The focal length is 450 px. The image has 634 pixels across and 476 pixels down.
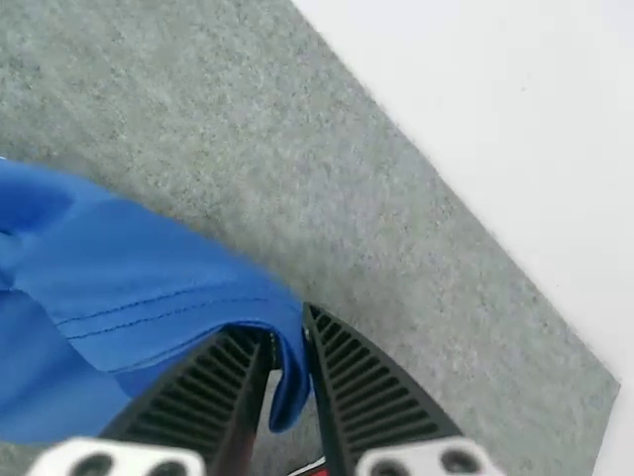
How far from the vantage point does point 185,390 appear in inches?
3.71

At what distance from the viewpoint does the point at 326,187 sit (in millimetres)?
405

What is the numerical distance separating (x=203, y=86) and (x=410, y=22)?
18.5 centimetres

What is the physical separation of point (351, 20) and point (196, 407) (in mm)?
400

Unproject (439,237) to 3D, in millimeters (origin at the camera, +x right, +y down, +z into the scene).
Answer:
(129, 4, 463)

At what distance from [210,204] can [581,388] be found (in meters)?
0.49

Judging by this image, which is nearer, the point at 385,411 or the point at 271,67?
the point at 385,411

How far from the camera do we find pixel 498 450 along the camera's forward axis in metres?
0.45

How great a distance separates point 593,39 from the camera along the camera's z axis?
32.0 cm

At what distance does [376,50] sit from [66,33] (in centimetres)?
25.6

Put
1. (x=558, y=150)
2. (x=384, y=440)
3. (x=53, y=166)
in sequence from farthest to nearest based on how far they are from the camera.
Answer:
(x=558, y=150)
(x=53, y=166)
(x=384, y=440)

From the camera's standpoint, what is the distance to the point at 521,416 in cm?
47.6

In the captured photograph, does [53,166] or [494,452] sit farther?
[494,452]

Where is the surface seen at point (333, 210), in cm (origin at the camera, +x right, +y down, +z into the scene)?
(1.8, -2.1, 40.4)

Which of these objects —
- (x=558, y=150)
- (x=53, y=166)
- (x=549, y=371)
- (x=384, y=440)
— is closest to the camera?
(x=384, y=440)

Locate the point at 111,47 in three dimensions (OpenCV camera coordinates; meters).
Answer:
(-0.149, -0.138, 0.333)

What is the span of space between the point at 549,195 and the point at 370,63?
0.691 feet

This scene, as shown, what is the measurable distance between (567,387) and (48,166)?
1.858 ft

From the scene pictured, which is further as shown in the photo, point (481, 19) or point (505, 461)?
point (505, 461)

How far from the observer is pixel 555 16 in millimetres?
326

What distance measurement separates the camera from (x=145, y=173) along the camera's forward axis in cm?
32.8

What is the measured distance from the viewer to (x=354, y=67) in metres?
0.44

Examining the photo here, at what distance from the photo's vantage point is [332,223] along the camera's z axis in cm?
40.1
